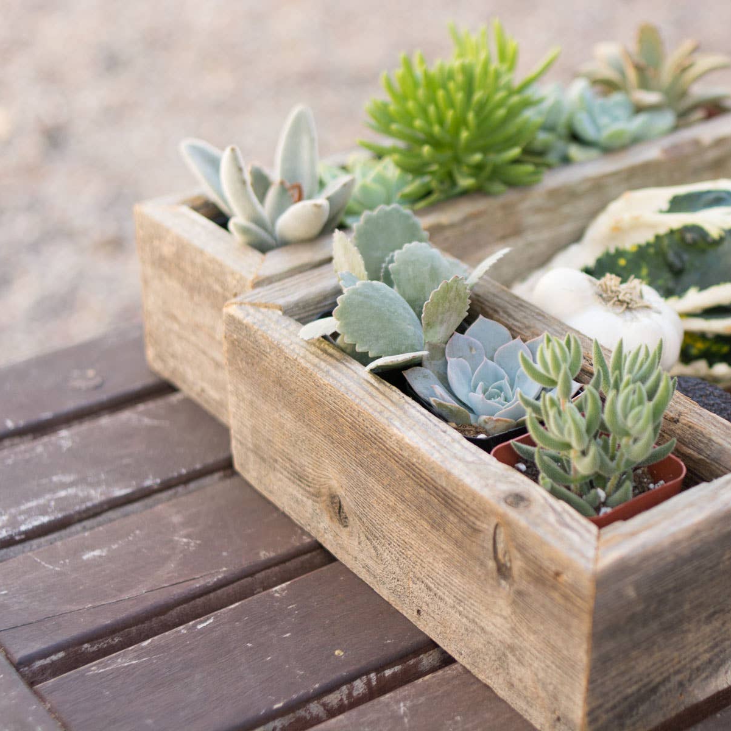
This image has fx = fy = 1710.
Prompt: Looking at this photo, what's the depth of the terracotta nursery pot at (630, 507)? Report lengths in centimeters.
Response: 69.0 centimetres.

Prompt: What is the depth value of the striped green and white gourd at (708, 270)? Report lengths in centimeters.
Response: 87.7 centimetres.

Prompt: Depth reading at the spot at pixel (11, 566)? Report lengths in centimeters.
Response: 78.5 centimetres.

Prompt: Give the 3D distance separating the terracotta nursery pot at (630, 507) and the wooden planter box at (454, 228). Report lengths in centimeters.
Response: 25.5 centimetres.

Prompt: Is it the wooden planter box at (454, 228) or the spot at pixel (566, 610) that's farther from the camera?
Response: The wooden planter box at (454, 228).

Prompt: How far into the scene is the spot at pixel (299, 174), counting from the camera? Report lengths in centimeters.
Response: 88.0 centimetres.

